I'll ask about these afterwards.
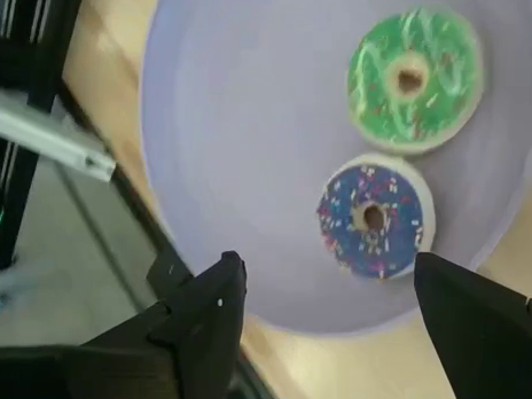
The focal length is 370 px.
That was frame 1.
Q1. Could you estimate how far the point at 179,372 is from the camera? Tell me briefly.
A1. The camera is 6.1 centimetres from the point at 179,372.

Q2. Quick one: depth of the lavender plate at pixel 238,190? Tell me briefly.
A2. Looks like 19.8 centimetres.

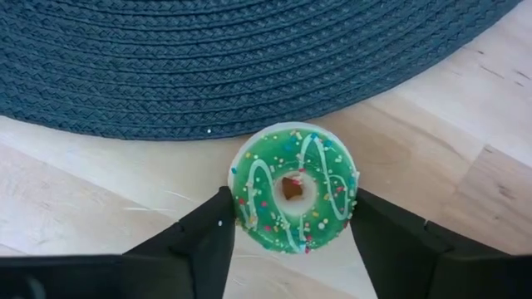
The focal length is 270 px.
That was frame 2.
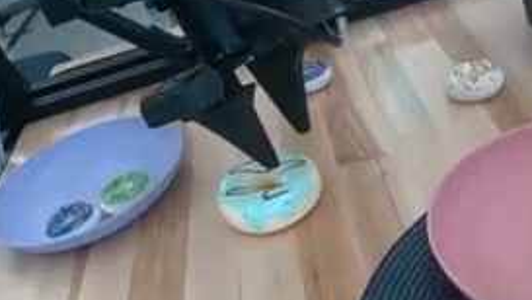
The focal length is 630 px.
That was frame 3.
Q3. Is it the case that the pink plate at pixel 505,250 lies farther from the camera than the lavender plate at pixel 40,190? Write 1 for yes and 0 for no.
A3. 0

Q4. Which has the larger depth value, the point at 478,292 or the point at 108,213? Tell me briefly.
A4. The point at 108,213 is further away.

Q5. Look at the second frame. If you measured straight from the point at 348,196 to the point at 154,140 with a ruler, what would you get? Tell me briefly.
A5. About 7.3 centimetres, straight-line.

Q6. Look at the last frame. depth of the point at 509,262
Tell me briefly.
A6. I'd say 36.4 centimetres.

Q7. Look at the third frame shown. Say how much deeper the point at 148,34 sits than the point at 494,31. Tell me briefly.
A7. The gap is 13.9 centimetres.

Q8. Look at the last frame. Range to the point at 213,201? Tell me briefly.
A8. The point at 213,201 sits about 52.9 centimetres away.

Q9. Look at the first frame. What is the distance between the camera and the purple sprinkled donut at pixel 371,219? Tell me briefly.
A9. Around 14.4 centimetres.

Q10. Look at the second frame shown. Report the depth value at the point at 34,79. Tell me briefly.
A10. Depth: 9.4 centimetres.

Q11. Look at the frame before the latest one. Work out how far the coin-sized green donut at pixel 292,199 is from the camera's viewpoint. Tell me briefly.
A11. The depth is 9.7 centimetres.

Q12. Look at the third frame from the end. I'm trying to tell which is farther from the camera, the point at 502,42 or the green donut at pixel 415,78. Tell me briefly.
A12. That would be the green donut at pixel 415,78.

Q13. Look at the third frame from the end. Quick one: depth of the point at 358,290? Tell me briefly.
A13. About 15.1 centimetres.

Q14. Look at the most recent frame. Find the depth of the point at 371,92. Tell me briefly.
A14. The depth is 61.0 centimetres.

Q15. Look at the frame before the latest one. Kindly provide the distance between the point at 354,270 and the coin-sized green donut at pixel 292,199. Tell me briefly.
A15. Close to 4.6 centimetres.

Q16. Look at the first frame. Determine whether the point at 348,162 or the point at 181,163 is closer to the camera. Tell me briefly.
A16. The point at 348,162 sits closer.

